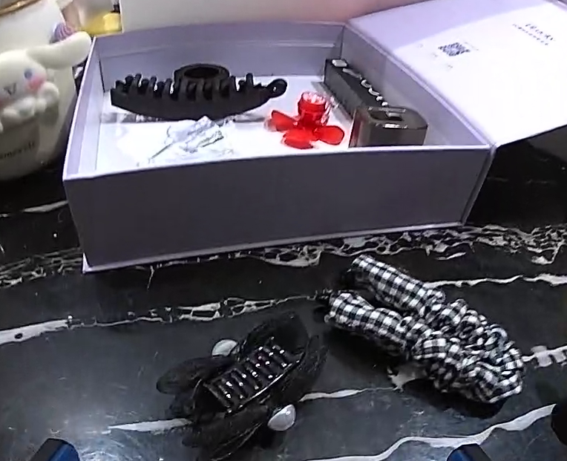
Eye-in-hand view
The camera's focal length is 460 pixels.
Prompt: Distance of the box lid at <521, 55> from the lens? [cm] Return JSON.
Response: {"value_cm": 29.0}

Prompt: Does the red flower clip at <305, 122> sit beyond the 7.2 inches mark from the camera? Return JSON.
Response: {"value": true}

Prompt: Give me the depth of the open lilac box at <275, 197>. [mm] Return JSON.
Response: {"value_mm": 220}

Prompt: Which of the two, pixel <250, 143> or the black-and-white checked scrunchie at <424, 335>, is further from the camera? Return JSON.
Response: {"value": "pixel <250, 143>"}

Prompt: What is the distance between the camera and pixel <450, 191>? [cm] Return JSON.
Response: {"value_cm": 25.0}

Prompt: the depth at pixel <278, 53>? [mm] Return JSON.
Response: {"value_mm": 391}

